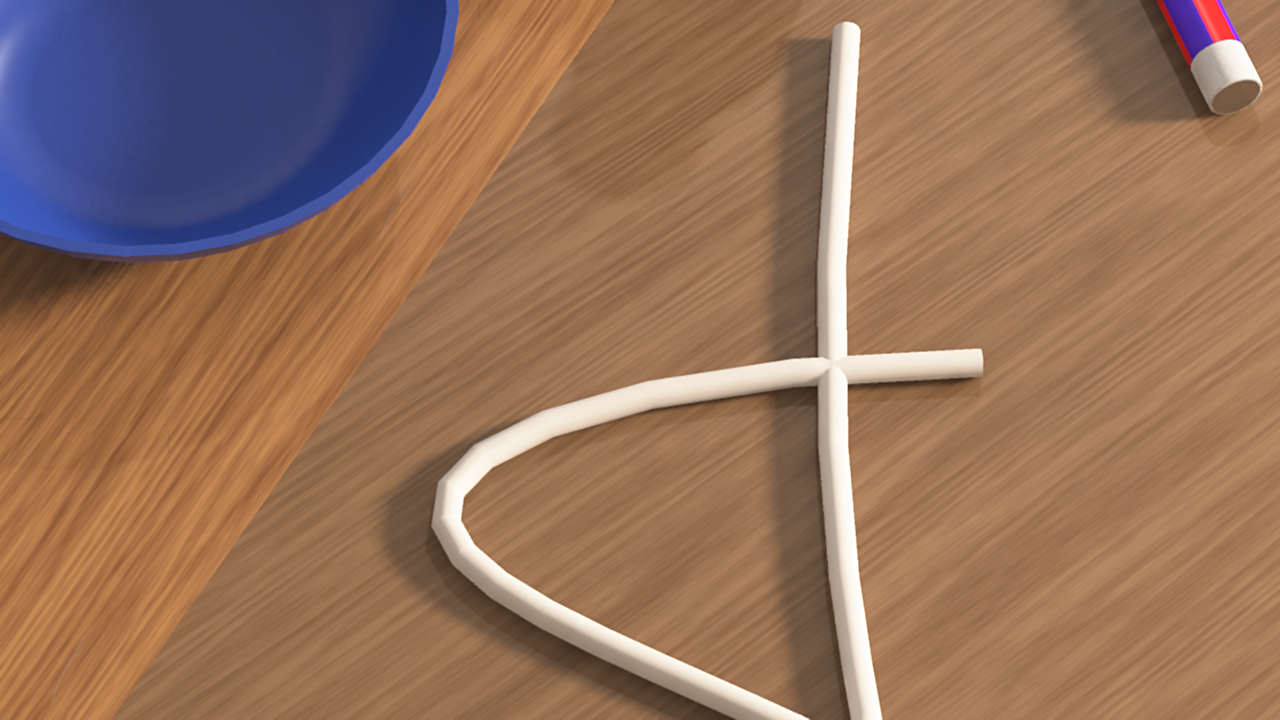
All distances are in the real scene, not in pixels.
The direct distance between pixel [234, 30] and pixel [1057, 498] works out to 9.6 in.
The picture puts pixel [276, 434] at a depth of 43.9 in.
The distance between the lens and pixel [1105, 408] is 44.2 in.
